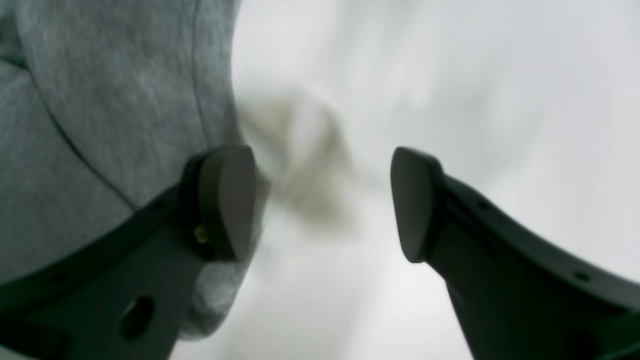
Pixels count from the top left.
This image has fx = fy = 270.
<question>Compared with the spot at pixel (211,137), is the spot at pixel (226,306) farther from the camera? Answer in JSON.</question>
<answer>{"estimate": true}</answer>
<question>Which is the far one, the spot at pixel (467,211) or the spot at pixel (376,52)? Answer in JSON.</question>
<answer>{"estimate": "spot at pixel (376,52)"}</answer>
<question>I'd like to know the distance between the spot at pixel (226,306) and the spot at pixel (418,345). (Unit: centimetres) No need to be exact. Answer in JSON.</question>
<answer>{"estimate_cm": 11}</answer>
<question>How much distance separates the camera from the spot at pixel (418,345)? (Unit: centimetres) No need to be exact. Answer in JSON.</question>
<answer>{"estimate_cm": 16}</answer>
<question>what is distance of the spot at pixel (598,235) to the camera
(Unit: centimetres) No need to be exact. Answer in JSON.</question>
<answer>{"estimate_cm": 16}</answer>
